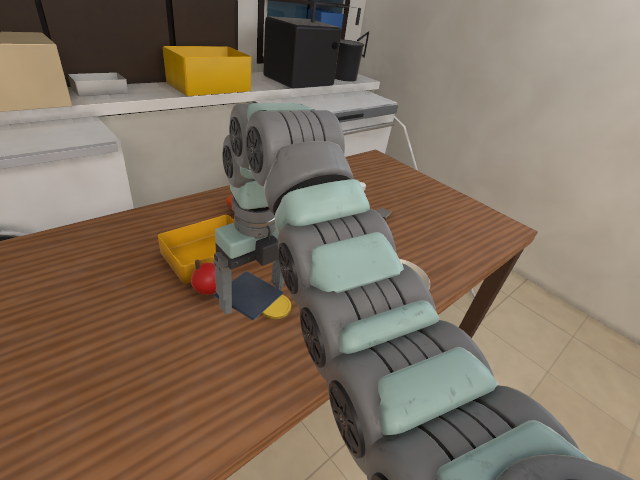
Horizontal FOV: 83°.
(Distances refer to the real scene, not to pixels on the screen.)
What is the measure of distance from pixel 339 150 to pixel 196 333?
0.577 metres

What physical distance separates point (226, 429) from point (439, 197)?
1139mm

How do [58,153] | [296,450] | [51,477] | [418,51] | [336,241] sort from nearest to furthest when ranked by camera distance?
[336,241] → [51,477] → [58,153] → [296,450] → [418,51]

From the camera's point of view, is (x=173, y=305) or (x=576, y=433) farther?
(x=576, y=433)

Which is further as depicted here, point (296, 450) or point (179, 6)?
point (179, 6)

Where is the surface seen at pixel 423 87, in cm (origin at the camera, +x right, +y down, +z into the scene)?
(72.8, -107.3, 254.5)

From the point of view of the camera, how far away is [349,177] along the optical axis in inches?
13.54

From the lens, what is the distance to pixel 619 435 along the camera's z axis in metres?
1.581

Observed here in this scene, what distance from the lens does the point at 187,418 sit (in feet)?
2.038

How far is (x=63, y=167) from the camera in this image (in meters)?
1.274

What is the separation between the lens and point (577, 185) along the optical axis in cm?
203.3

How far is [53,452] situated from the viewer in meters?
0.555

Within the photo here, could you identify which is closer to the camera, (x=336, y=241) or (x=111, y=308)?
(x=336, y=241)

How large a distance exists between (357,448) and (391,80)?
2871 mm

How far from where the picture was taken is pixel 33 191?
4.108 ft

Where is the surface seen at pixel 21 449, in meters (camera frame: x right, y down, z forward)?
(-0.456, 0.320, 0.552)

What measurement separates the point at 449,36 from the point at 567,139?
3.176ft

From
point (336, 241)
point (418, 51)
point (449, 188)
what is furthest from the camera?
point (418, 51)

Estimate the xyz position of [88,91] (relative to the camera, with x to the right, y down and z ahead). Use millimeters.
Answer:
(-983, -631, 1536)

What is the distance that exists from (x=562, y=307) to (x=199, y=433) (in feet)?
7.693

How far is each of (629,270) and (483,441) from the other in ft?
7.866

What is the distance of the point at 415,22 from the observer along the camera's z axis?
2.443 metres

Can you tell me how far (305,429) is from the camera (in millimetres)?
1425
